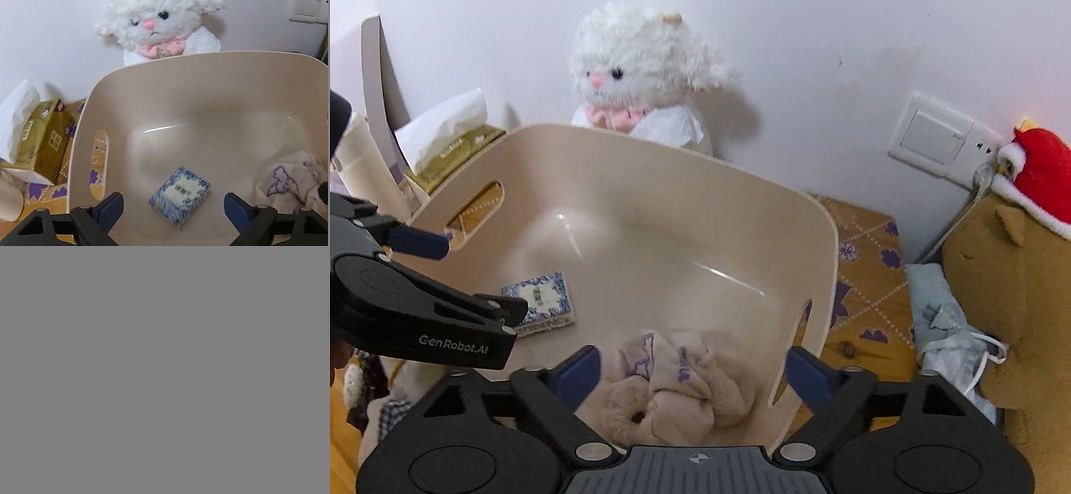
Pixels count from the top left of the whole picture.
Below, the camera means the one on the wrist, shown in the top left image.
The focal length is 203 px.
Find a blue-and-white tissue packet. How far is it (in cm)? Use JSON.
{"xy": [180, 196], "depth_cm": 23.1}
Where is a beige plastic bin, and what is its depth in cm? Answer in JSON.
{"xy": [229, 84], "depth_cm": 24.8}
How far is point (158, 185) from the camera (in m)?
0.266
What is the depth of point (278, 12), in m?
0.299
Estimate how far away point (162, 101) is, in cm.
26.6
